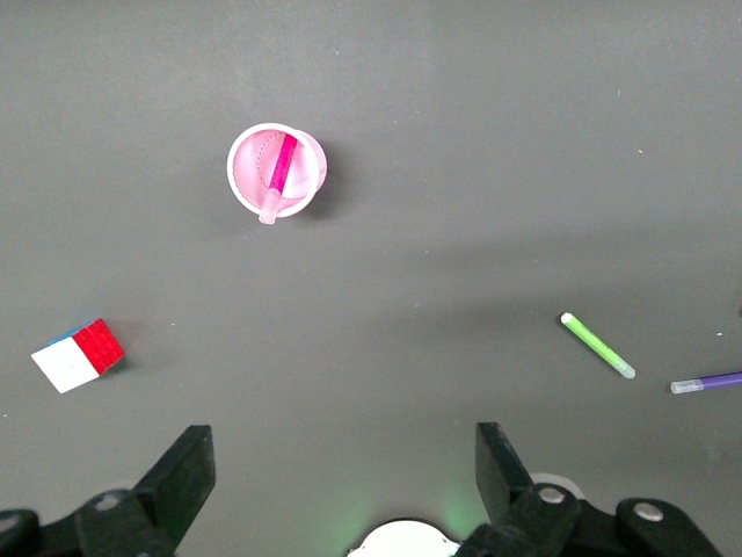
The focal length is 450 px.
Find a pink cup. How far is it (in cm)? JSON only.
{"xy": [249, 174], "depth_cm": 49.5}
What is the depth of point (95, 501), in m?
0.105
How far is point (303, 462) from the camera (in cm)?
66.1
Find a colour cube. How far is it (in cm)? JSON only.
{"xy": [78, 353], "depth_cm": 54.6}
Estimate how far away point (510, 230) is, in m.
0.548
